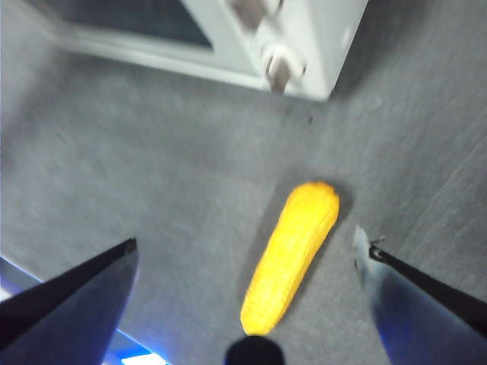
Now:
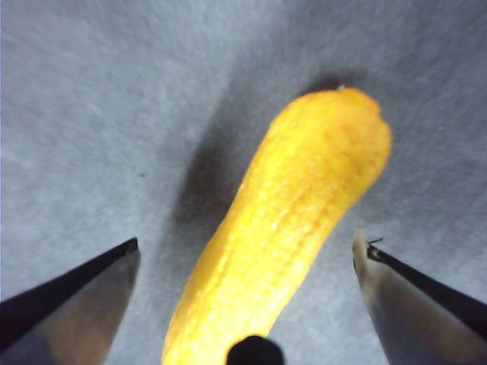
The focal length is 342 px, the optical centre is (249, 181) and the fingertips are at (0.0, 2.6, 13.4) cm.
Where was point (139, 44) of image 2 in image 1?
[238, 178]
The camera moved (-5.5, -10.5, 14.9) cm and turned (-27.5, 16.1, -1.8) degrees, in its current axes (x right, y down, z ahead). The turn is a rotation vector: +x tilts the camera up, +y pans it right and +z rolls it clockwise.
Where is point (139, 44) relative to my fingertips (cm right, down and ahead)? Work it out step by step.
Match in image 1: (238, 178)
Lens distortion: small
Without the rotation = (238, 178) rotated by (27.5, -16.1, 1.8) degrees = (131, -10)
Shift in y = -10 - 44 = -54 px
Pixels from centre = -10 - 181 = -191 px
Depth = (focal length × move down - pixels from centre × move ahead) / shift = (342 × (-10.5) - (-191) × 14.9) / (-54) = (-3591 - (-2845.9)) / (-54) = -745.1 / (-54) = 13.8 cm
Right of the camera = (x - centre x) × depth / focal length = (139 - 249) × 13.8 / 342 = -4.4 cm
Down from the camera = (y - centre y) × depth / focal length = (44 - 181) × 13.8 / 342 = -5.5 cm
Offset = (right, down, depth) - fingertips = (-4.4, -5.5, 13.8) - (0.0, 2.6, 13.4) = (-4.4, -8.1, 0.4) cm
Between the fingers? no
